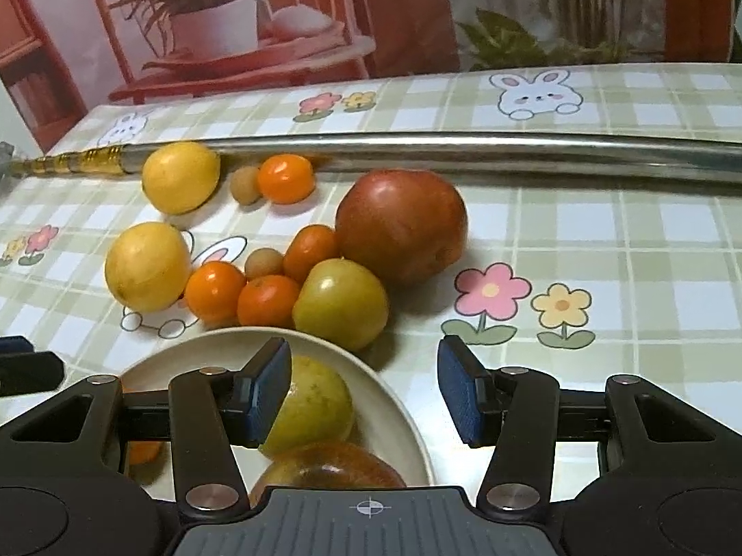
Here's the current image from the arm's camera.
With pixel x growing to the right, is the x of the yellow-green fruit at column 180, row 177 minus the x of the large red fruit at column 400, row 223 positive or negative?
1. positive 2. negative
2
If the image is turned a quarter turn clockwise, does the large red fruit at column 400, row 223 end up higher or lower than the yellow-green fruit at column 180, row 177?
1. higher 2. lower
2
